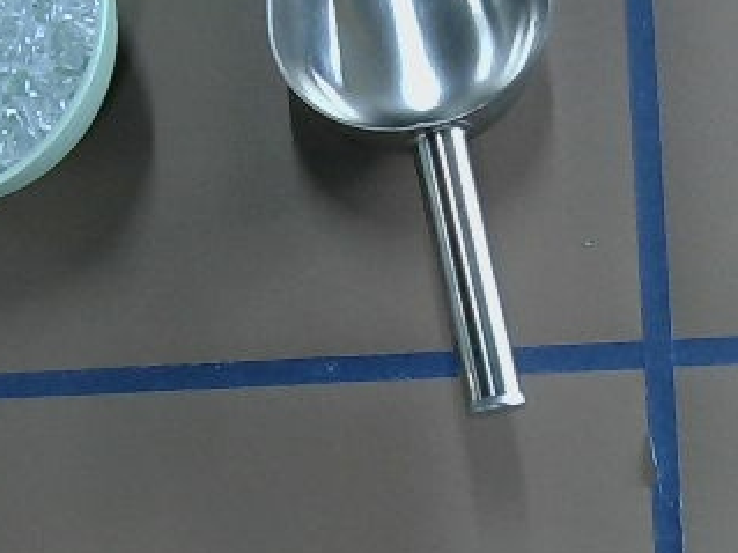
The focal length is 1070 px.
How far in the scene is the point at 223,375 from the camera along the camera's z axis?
1.310ft

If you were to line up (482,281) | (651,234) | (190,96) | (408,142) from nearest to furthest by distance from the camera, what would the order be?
(482,281) → (408,142) → (651,234) → (190,96)

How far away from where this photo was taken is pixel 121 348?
406mm

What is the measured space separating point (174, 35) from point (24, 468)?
6.90 inches

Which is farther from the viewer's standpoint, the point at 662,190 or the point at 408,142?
the point at 662,190

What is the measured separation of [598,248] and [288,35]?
13.3 cm

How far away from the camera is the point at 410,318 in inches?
15.48

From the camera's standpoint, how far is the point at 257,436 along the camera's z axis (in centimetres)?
39.5

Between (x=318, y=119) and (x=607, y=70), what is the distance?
0.108 m

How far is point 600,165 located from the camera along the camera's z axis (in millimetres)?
391

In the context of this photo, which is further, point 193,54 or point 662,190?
point 193,54

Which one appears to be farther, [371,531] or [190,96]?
[190,96]

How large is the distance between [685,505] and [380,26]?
0.652 ft

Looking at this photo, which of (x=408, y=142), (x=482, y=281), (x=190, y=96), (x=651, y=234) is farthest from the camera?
(x=190, y=96)

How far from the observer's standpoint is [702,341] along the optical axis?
1.241ft

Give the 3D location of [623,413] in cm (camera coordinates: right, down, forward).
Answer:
(9.1, 4.9, 37.9)

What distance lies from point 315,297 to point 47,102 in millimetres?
117

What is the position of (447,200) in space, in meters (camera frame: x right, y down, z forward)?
(0.025, -0.025, 0.347)

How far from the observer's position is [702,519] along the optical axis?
1.215 ft

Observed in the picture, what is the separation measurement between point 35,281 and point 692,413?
9.85 inches

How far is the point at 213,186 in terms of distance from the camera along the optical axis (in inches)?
16.12

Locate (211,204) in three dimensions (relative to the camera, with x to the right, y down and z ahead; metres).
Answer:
(-0.060, -0.027, 0.409)

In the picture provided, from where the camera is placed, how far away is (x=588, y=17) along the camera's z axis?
399 mm
